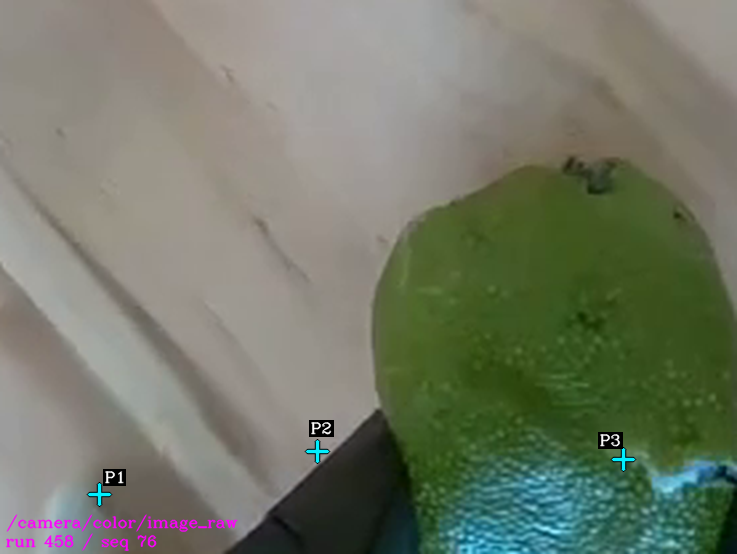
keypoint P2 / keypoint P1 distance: 0.03m.
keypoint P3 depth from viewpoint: 0.08m.
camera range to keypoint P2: 0.13m.
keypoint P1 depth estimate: 0.13m.
